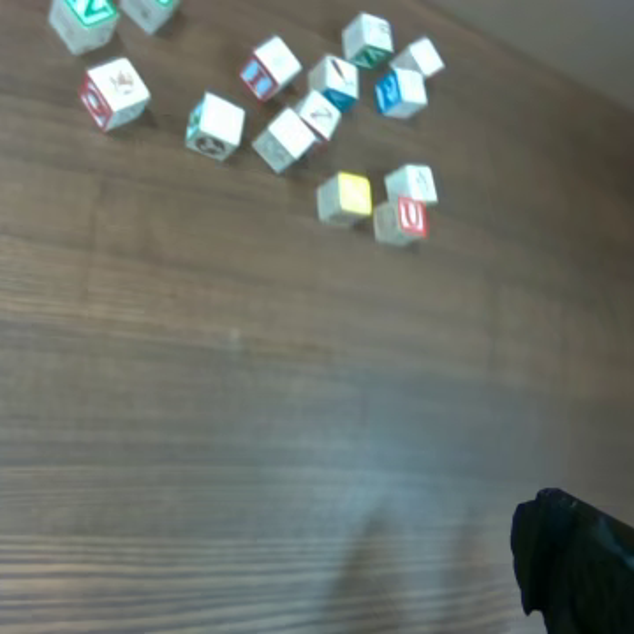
If a sheet were pulled sideways across the picture so it covered the yellowish cube located at (346,205) before the pale wooden cube located at (113,90), which side would it come from, left or right?

right

If the pale wooden cube located at (113,90) tows the yellowish cube located at (346,205) behind it, which way is the pair heading in the image, right or left?

left

If a level laser beam moves upward across the image from its bottom, which of the pale wooden cube located at (113,90) or the yellowish cube located at (346,205) does it cross first?

the yellowish cube

